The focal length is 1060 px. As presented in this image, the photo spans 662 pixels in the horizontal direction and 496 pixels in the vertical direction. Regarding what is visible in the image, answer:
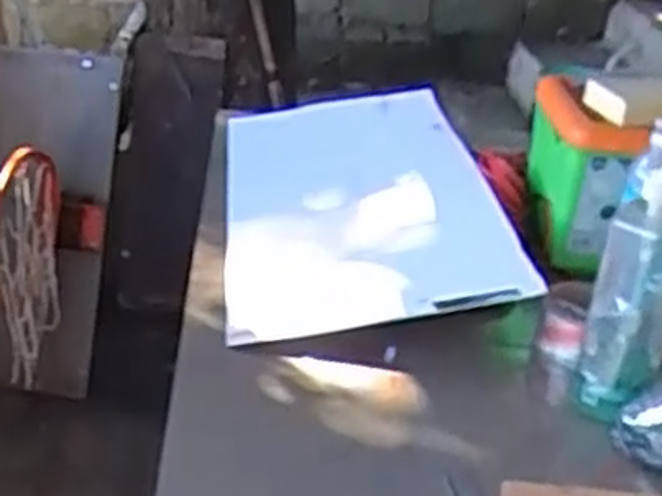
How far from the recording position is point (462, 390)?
113.6cm

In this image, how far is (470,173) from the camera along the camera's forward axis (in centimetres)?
134.1

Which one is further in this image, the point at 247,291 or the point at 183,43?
the point at 183,43

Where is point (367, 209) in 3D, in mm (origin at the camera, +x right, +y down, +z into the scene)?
(44, -48, 1326)

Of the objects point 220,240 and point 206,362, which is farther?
point 220,240

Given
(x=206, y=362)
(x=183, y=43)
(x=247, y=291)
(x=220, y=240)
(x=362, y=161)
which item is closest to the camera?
(x=206, y=362)

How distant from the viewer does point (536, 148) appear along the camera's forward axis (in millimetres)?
1398

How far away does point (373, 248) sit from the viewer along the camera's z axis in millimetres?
1245

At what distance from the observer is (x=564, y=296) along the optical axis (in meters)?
1.184

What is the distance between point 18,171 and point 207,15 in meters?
0.702

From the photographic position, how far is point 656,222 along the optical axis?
980 mm

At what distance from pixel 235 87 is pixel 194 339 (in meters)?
1.537

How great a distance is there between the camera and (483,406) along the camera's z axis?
1.136 metres

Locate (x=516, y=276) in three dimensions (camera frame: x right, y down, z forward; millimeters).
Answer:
(189, 29, 1103)

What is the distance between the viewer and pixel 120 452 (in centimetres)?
208.0

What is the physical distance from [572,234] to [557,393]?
24.9cm

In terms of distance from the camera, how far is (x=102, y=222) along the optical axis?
234.0 cm

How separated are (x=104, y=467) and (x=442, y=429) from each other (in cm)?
118.6

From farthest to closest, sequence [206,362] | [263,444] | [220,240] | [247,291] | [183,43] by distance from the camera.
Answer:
[183,43]
[220,240]
[247,291]
[206,362]
[263,444]

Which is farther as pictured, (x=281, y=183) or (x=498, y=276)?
(x=281, y=183)

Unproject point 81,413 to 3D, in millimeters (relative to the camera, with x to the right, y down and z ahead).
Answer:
(-519, 343, 2165)

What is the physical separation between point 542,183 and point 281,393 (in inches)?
19.92

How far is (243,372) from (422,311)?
19.9 centimetres
